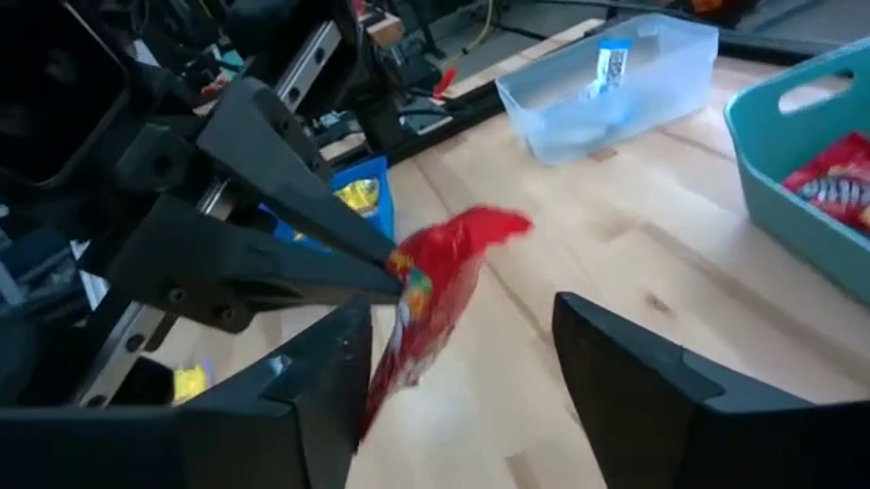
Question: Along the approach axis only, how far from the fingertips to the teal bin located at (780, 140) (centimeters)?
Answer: 19.8 centimeters.

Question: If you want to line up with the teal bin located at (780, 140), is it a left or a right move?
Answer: Right.

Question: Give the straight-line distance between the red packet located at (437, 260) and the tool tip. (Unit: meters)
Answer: 0.017 meters.

